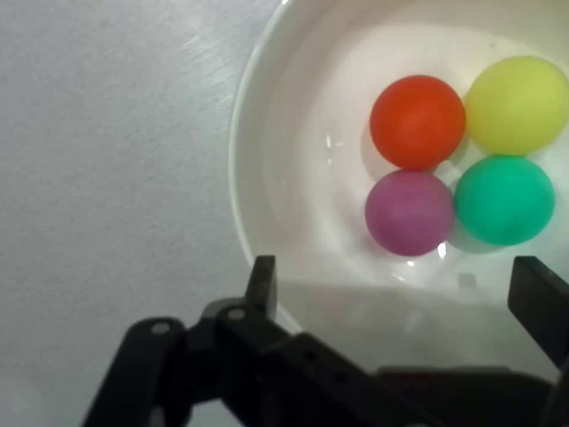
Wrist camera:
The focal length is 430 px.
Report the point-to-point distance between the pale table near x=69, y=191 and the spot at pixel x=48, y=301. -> 3.1 in.
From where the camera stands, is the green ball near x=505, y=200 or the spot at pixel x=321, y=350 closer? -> The spot at pixel x=321, y=350.
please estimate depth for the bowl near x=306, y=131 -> 7.4 in.
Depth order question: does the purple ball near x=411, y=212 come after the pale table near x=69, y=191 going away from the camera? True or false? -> False.
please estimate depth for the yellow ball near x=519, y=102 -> 6.5 in.
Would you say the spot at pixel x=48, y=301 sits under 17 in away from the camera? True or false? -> True.
